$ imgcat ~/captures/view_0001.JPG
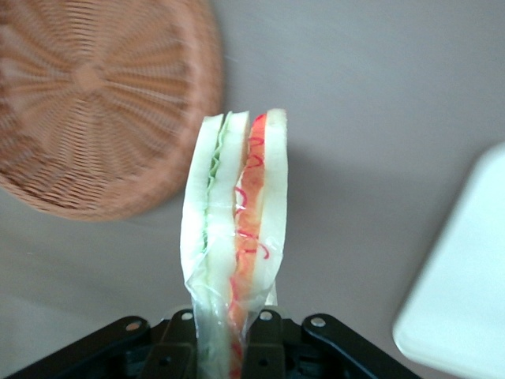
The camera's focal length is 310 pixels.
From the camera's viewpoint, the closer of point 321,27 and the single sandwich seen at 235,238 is the single sandwich seen at 235,238.
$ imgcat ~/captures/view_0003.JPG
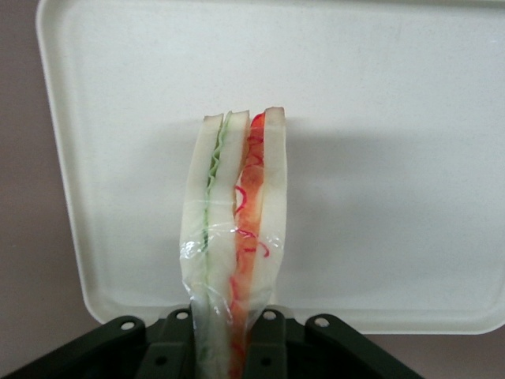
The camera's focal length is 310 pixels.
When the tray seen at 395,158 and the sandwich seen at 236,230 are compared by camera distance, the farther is the tray.
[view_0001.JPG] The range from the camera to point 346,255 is 14.0 inches.
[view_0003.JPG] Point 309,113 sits 8.8 inches from the camera.
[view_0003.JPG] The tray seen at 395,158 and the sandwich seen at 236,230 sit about 6.5 inches from each other.
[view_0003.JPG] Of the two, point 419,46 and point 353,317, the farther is point 353,317.
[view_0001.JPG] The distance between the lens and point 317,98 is 12.3 inches.
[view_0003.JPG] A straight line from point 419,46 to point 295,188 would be 5.1 inches long.
